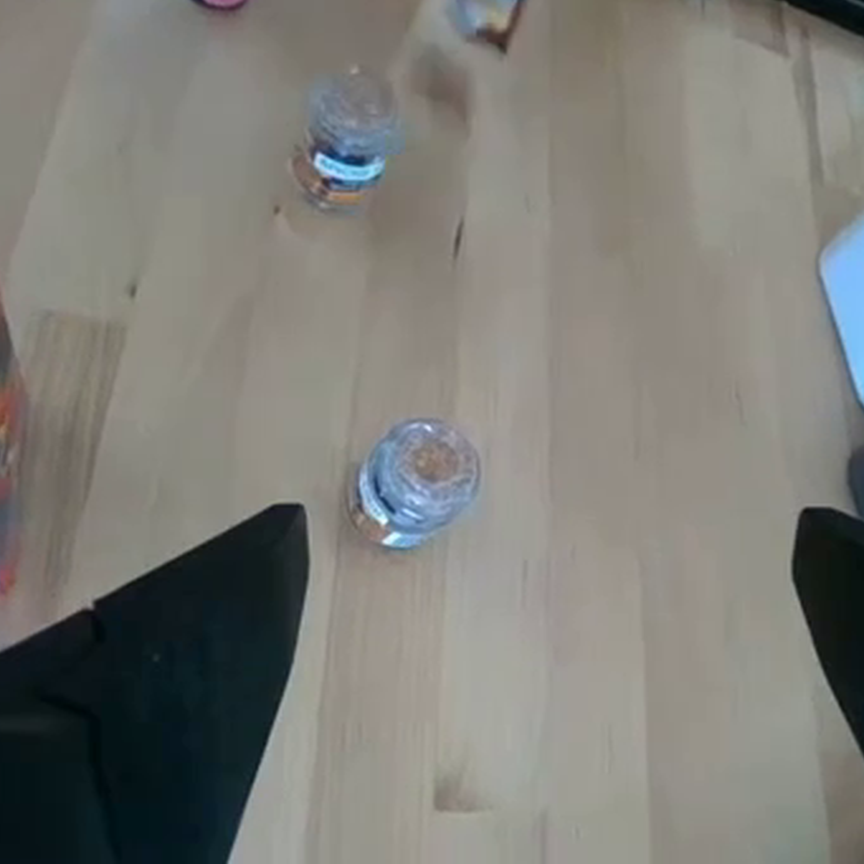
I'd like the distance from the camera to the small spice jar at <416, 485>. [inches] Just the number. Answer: 11.5
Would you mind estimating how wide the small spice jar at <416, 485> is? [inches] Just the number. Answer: 1.5
